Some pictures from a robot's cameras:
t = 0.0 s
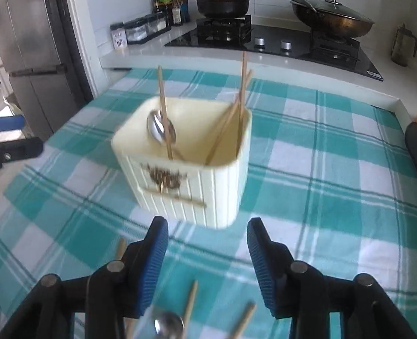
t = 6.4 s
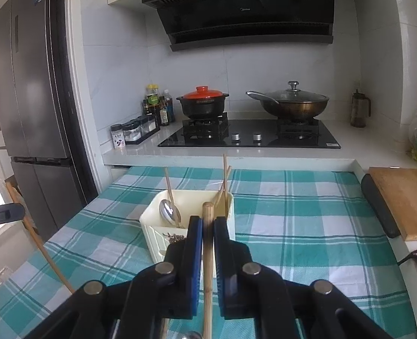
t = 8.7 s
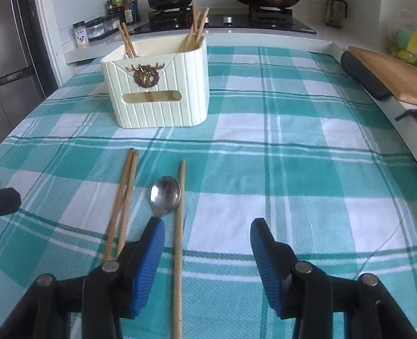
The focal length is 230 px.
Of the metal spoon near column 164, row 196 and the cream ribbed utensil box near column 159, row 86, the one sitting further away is the cream ribbed utensil box.
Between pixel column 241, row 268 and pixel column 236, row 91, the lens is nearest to pixel column 241, row 268.
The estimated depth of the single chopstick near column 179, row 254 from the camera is 8 inches.
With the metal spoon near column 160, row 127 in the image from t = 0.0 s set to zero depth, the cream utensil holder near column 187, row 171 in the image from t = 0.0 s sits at -4 inches.
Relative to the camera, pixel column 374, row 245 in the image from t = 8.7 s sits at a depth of 8 inches.
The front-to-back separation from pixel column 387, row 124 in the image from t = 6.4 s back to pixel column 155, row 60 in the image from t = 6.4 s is 21 inches.
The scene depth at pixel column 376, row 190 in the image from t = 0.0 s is 13 inches.
